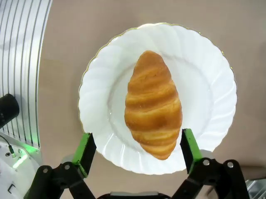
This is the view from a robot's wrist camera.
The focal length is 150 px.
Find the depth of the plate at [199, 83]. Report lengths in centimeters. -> It's roughly 18.0 cm from the lens.
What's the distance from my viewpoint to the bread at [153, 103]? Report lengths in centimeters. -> The bread at [153, 103] sits about 15.4 cm away.
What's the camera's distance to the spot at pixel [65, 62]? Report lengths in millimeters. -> Depth: 183 mm.
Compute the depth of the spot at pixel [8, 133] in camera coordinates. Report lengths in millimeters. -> The camera is 395 mm from the spot at pixel [8, 133].
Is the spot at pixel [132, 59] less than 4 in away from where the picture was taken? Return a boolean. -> False
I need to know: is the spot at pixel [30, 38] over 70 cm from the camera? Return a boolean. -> False
